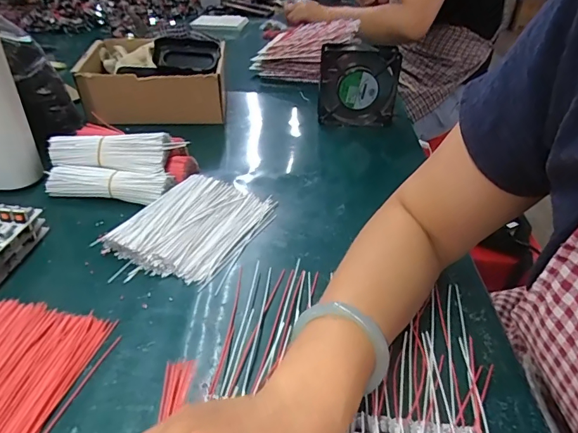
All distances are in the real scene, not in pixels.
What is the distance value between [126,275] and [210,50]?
1.456 feet

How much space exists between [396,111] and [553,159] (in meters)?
0.489

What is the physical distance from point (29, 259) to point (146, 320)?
150mm

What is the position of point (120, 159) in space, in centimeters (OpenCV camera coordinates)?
(-20.3, -6.8, 52.1)

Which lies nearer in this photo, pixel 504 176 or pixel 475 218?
pixel 504 176

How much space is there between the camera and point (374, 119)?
2.325 feet

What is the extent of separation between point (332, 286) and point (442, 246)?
0.105 metres

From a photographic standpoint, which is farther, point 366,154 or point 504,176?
point 366,154

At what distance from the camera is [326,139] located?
27.79 inches

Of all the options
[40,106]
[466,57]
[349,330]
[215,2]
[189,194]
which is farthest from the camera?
[215,2]

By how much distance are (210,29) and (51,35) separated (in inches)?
16.16

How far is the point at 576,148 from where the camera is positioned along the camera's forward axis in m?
0.234

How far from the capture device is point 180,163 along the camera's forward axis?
54.1cm

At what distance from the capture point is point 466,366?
1.105 ft

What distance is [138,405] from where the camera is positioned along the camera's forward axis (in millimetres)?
305

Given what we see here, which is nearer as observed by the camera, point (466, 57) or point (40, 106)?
point (40, 106)

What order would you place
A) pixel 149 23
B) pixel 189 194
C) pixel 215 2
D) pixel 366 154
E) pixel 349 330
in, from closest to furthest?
pixel 349 330 → pixel 189 194 → pixel 366 154 → pixel 149 23 → pixel 215 2

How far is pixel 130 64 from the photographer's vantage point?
2.369ft

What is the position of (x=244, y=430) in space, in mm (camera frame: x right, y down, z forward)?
(-22, 105, 212)

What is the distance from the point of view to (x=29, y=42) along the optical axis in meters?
0.537

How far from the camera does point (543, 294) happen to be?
10.04 inches

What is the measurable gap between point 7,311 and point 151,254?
0.405 feet

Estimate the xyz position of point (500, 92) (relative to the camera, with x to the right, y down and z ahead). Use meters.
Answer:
(0.140, -0.082, 0.284)
